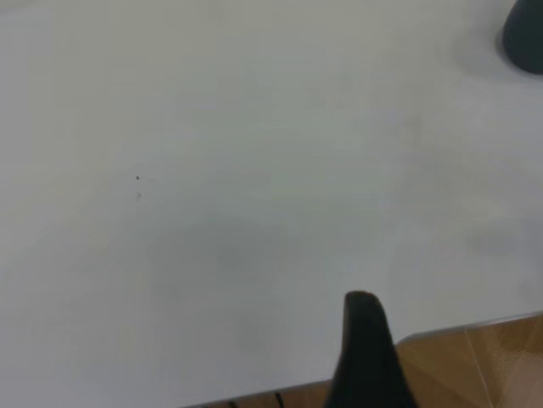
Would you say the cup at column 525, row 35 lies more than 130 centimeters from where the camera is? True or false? False
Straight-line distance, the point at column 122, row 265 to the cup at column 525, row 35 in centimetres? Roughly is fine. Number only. 48
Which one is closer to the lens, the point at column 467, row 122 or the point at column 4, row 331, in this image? point at column 4, row 331
